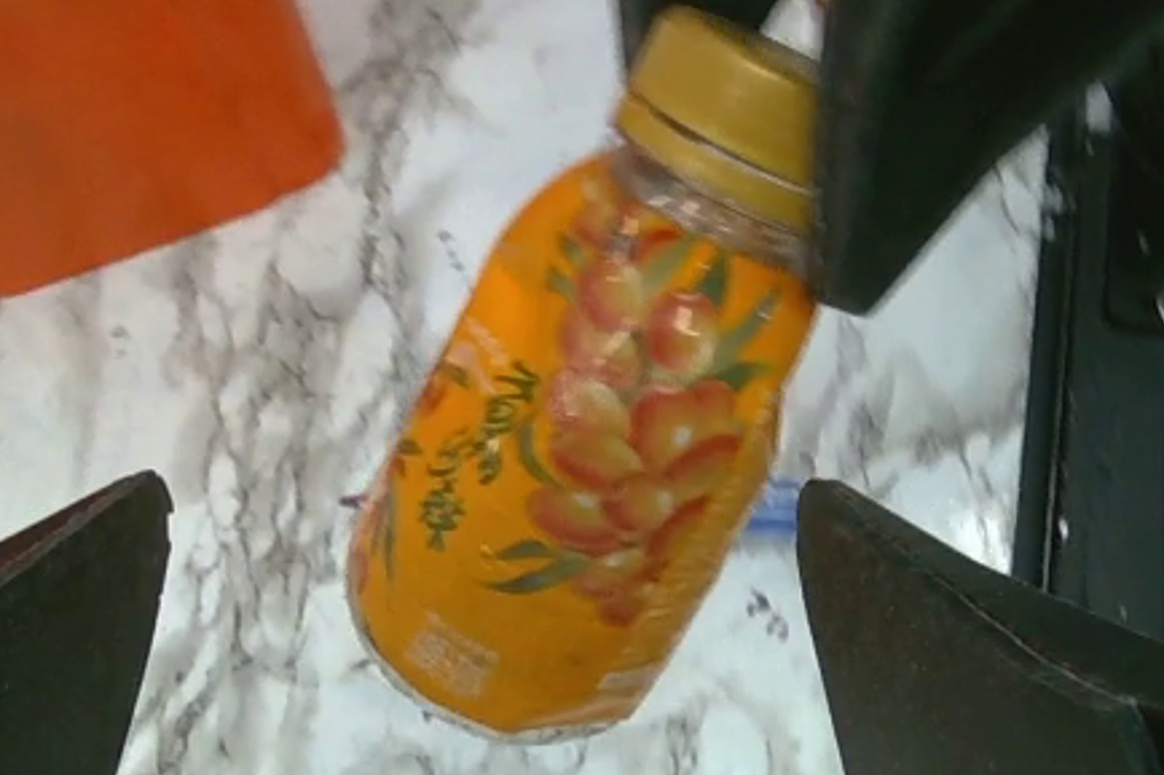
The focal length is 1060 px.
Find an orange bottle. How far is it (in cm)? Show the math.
Position in the image: (569, 481)
Edges: (451, 713), (789, 51)
Span in the image = sqrt((789 - 451)^2 + (713 - 51)^2) = 743 px
Physical span: about 11.4 cm
Depth = focal length * physical span / span in the image = 1060 * 11.4 / 743 = 16.3 cm
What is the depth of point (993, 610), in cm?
9.6
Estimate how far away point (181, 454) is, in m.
0.48
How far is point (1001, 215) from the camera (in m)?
0.49
